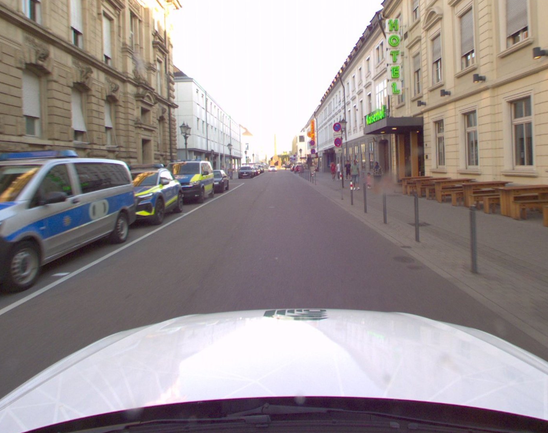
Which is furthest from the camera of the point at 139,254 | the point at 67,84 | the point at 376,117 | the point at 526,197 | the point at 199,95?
the point at 199,95

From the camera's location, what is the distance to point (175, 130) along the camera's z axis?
35.5 meters

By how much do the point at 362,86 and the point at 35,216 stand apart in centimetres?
3111

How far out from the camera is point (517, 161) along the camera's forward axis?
1206 cm

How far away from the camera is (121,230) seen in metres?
8.60

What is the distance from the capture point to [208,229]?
966cm

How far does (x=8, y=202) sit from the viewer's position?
18.0 feet

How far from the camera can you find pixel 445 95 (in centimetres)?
1598

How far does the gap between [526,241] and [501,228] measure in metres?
1.42

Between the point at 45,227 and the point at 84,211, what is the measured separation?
46.0 inches

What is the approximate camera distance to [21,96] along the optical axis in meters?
15.0

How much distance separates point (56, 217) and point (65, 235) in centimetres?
38

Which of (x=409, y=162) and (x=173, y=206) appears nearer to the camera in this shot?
(x=173, y=206)

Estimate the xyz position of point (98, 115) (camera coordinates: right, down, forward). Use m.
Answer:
(-9.64, -5.54, 20.96)

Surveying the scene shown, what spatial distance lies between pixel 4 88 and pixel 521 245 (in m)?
16.7

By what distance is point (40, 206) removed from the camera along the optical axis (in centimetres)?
594

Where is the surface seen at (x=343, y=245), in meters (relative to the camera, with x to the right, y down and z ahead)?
(1.35, 0.52, 7.36)

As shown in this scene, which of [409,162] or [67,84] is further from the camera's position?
[409,162]

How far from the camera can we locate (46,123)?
16.8m

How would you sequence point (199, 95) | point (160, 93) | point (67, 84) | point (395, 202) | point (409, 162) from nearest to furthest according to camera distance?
point (395, 202) → point (67, 84) → point (409, 162) → point (160, 93) → point (199, 95)

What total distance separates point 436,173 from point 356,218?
891 cm

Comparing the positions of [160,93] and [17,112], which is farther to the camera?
[160,93]

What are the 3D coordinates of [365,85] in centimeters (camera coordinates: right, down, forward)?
(771, -1083, 3048)
